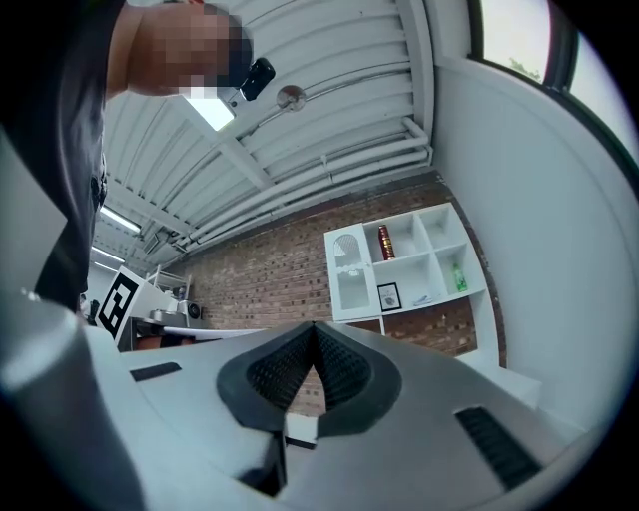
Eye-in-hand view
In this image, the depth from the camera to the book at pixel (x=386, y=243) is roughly 1.0m.
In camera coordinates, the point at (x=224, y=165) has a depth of 1.5m.
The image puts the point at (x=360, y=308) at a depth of 0.9m.
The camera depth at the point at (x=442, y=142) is 1.0m.
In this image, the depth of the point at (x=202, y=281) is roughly 2.1m.
